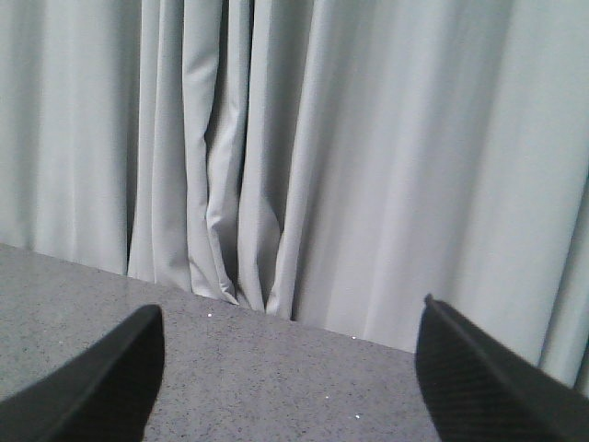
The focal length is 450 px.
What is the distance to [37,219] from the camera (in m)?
0.797

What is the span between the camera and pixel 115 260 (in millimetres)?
751

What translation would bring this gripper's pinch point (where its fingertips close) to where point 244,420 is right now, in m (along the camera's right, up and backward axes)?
(-0.056, -0.186, -0.355)

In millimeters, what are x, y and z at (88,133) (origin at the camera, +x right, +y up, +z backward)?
(-322, 120, -700)

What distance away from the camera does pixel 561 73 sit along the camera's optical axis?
525 mm

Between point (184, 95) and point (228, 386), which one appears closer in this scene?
point (228, 386)

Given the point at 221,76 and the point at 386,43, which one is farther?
the point at 221,76

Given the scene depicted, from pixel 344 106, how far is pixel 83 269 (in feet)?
1.650

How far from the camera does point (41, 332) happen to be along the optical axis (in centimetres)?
57.1

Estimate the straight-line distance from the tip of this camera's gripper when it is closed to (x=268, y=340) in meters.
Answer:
0.528

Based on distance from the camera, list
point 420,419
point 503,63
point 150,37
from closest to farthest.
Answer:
point 420,419 < point 503,63 < point 150,37

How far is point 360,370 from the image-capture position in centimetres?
58.5

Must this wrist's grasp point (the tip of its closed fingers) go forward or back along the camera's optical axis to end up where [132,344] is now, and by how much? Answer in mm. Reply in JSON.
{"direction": "back", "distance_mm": 26}

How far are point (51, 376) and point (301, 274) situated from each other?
613mm

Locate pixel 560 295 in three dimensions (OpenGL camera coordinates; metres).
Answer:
(0.337, -0.108, -0.582)

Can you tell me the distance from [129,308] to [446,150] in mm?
491

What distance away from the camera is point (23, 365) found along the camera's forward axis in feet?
1.672

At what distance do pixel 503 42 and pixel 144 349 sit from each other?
22.96 inches

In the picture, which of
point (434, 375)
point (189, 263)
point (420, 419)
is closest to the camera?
point (434, 375)

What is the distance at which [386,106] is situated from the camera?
59.7 centimetres

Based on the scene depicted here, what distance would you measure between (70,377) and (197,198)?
592 mm

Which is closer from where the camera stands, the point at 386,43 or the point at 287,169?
the point at 386,43

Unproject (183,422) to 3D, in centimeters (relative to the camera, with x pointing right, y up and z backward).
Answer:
(-11.6, -21.4, -46.0)

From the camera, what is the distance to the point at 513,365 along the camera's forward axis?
0.084 meters

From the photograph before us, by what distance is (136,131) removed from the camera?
0.720 metres

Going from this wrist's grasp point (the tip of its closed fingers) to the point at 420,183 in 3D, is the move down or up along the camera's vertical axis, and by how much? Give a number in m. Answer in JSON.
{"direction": "up", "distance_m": 0.068}
